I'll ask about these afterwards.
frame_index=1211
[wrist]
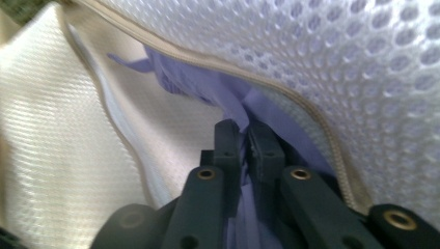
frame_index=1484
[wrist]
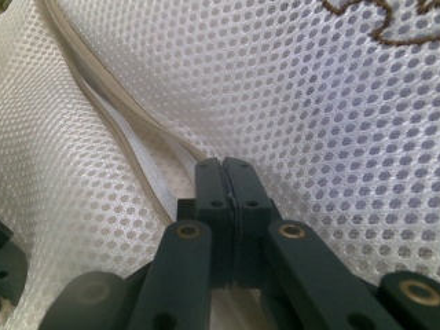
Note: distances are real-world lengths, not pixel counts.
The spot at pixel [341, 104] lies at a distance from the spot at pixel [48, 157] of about four inches.
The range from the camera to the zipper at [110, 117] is five inches.
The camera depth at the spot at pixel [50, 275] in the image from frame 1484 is four inches.
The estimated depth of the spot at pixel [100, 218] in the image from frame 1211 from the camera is five inches.
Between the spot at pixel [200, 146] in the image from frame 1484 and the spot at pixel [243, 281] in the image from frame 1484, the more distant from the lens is the spot at pixel [200, 146] in the image from frame 1484.
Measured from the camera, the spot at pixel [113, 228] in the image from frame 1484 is four inches away.
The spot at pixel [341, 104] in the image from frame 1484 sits four inches from the camera.
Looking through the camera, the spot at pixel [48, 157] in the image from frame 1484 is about five inches away.
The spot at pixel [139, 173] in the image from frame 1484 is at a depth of four inches.
